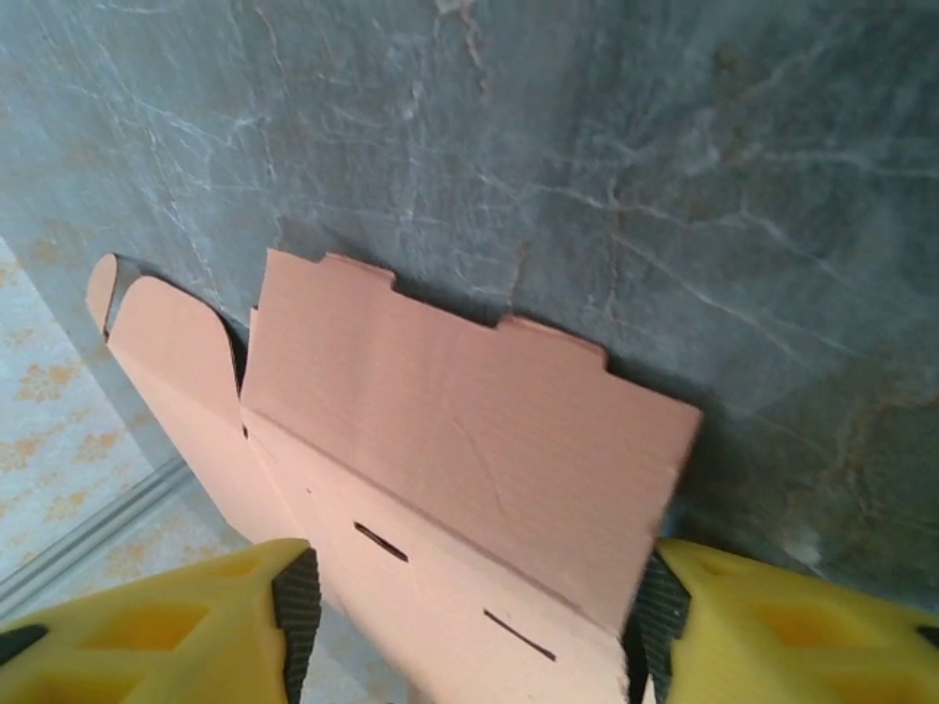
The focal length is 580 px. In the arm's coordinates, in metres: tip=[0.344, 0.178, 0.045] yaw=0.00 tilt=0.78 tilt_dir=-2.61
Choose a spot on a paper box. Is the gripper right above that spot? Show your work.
Paper box: at (474, 480)
Spot straight below the gripper: (509, 526)
Offset right in the picture ≈ -0.010 m
Offset up in the picture ≈ 0.001 m
Picture right, in the arm's axes = (cos(yaw), sin(yaw)) = (cos(0.00), sin(0.00)) = (1.000, 0.000)
Picture up, in the arm's axes = (-sin(yaw), cos(yaw)) = (0.000, 1.000)
Move = offset right * picture right + offset up * picture up = -0.010 * (1.000, 0.000) + 0.001 * (0.000, 1.000) = (-0.010, 0.001) m
Target = tip + move = (0.344, 0.178) + (-0.010, 0.001) = (0.334, 0.179) m
Length of the move = sqrt((-0.010)^2 + 0.001^2) = 0.010 m
Lined up (within 0.02 m)? 0.010 < 0.02, so yes
